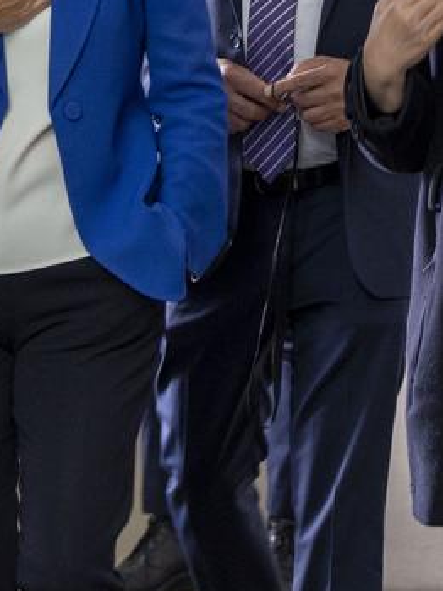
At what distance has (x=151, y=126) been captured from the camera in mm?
6521

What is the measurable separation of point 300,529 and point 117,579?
1055 mm

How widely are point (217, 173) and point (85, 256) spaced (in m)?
0.31

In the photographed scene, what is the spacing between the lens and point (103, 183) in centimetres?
626

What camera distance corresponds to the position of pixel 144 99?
21.7 feet

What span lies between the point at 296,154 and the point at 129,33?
1033 millimetres

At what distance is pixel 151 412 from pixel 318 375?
8.42 ft

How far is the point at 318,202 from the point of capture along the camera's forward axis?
24.4ft

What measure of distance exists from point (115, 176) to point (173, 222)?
0.10 m

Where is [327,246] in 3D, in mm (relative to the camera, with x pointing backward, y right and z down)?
(-7395, 156, -72)

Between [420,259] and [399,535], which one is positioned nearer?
[420,259]

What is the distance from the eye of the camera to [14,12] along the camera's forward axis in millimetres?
6197

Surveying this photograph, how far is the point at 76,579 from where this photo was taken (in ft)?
20.2

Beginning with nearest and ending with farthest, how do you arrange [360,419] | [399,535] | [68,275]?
1. [68,275]
2. [360,419]
3. [399,535]

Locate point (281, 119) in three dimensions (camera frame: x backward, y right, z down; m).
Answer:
(-7.46, 0.09, -0.26)

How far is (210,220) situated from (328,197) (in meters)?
0.98

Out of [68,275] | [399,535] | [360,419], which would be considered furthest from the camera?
[399,535]

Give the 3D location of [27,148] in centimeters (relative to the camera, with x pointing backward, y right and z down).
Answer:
(-625, -24, -18)

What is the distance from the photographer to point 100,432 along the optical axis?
6214 millimetres

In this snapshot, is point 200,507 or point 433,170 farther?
point 200,507

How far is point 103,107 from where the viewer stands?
6271 millimetres

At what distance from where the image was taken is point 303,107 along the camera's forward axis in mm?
7314
